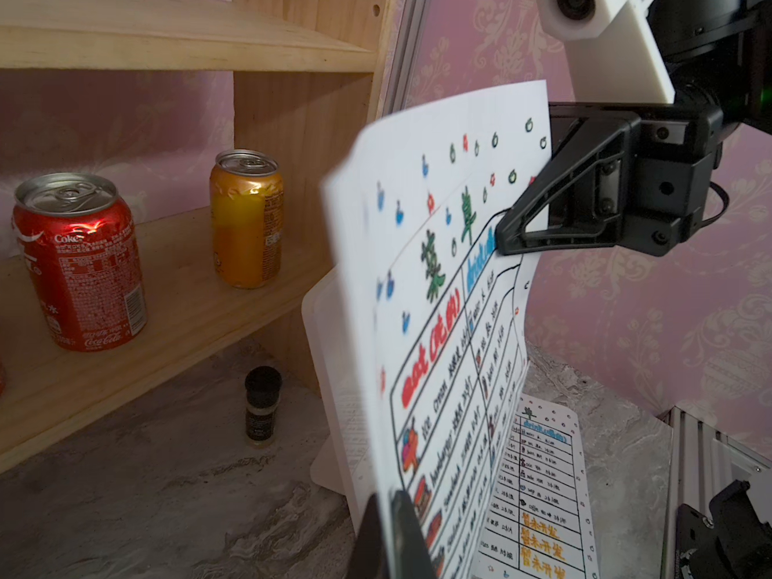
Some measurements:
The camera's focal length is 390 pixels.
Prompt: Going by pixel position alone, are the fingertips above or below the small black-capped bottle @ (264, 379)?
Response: The fingertips appear below the small black-capped bottle @ (264, 379) in the frame.

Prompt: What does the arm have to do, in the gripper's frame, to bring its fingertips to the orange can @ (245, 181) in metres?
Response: To get to the orange can @ (245, 181): 0.123 m left, 0.013 m up and 0.274 m forward.

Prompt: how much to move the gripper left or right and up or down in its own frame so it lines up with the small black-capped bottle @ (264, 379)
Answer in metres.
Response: The in-plane displacement from the gripper axis to the small black-capped bottle @ (264, 379) amounts to 0.146 m left and 0.206 m down.

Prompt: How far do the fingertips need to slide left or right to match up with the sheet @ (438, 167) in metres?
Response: 0.016 m right, approximately.

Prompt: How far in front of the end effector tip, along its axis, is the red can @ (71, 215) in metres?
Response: I'd say 0.173 m.

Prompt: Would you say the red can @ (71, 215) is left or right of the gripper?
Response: left

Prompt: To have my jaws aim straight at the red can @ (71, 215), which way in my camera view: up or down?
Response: It has to go up to point at the red can @ (71, 215).

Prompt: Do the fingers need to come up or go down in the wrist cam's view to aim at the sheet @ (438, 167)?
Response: Shift up.

